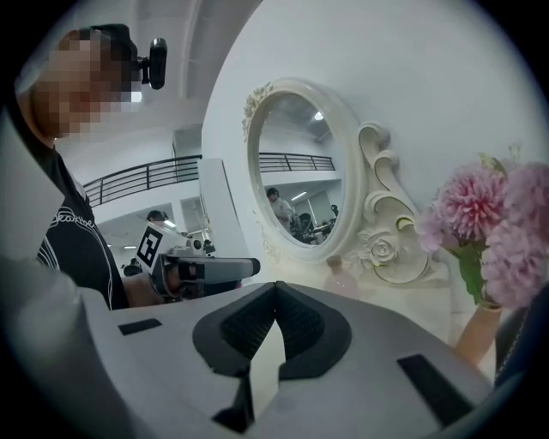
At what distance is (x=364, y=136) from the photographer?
0.183 meters

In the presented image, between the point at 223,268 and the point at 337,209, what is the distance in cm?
28.3

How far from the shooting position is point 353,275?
28.2cm

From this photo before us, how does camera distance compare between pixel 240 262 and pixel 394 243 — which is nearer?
pixel 240 262

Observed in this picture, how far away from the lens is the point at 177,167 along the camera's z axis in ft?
9.919

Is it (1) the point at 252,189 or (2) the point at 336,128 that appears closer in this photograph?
(2) the point at 336,128

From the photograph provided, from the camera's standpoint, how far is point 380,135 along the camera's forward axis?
0.167 m

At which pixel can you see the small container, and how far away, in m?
(344, 277), 0.237 m

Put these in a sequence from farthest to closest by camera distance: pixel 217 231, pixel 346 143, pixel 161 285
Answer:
pixel 217 231, pixel 346 143, pixel 161 285

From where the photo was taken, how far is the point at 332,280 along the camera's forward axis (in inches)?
9.95

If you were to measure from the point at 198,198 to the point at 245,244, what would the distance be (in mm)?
2440

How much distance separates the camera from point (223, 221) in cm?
111.7

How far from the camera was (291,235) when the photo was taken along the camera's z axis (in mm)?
516

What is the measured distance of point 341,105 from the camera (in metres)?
0.196

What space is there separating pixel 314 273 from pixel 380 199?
311mm

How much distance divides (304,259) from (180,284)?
0.376 metres

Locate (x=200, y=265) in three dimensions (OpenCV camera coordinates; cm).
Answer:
(-9.4, 5.8, 14.7)

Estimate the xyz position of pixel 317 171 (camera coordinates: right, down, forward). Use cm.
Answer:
(12.3, -13.7, 34.3)
